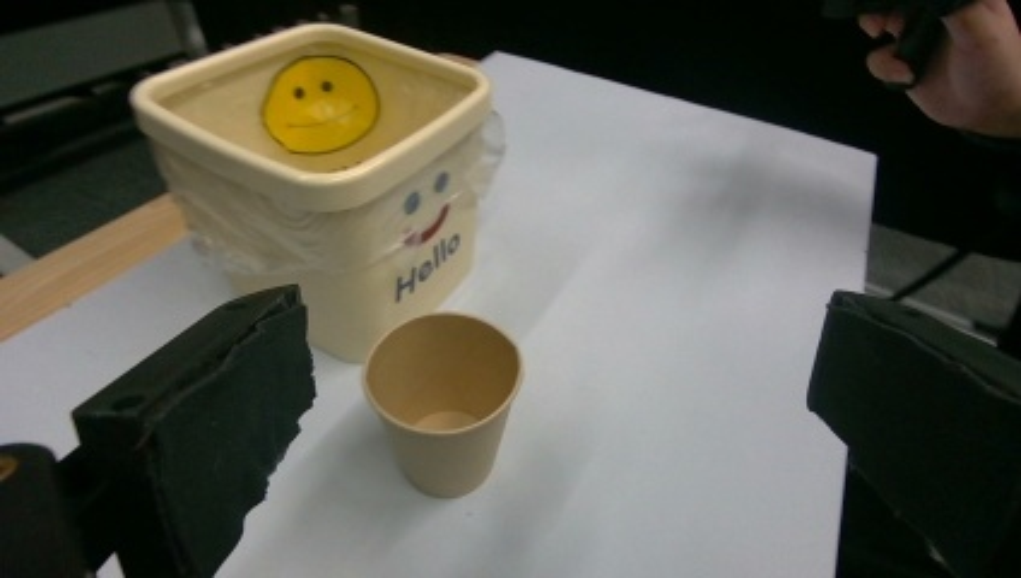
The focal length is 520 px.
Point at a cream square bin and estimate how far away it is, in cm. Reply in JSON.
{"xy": [319, 181], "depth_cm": 24.1}
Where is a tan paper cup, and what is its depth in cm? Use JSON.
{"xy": [444, 398], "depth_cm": 31.2}
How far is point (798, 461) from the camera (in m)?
0.313
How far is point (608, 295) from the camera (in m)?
0.407
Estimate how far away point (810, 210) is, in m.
0.506
